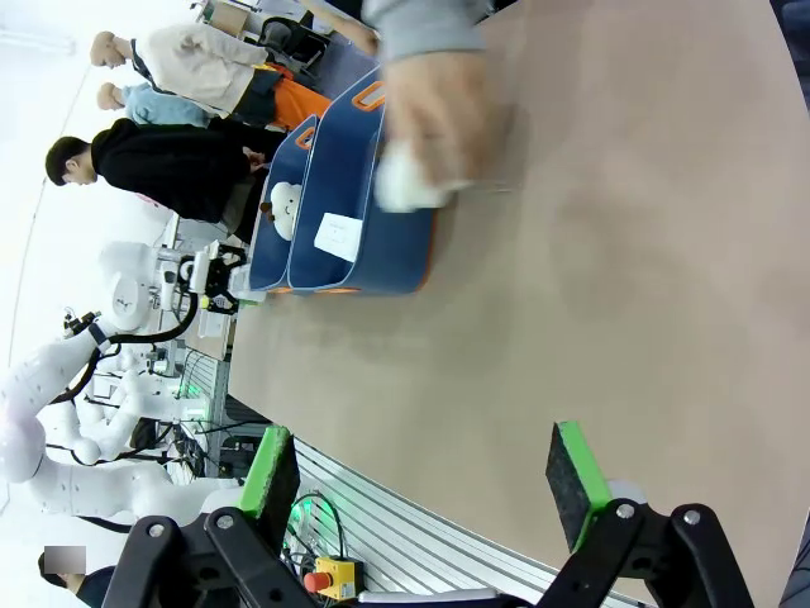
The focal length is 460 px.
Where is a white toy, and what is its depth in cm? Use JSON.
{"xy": [285, 195], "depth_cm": 74.0}
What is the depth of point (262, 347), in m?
0.96
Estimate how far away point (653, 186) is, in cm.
30.7
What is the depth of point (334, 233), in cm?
54.8
